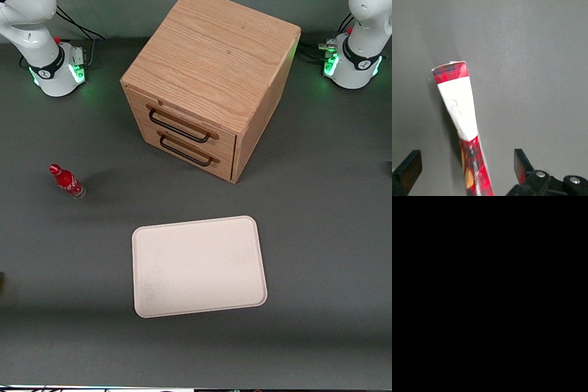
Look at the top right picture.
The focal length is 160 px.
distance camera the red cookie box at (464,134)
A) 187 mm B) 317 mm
A
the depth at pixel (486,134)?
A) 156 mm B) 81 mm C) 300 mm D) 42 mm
C
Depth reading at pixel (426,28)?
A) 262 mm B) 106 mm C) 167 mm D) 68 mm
A
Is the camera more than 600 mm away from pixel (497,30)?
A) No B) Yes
A
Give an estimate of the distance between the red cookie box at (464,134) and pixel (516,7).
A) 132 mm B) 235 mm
B
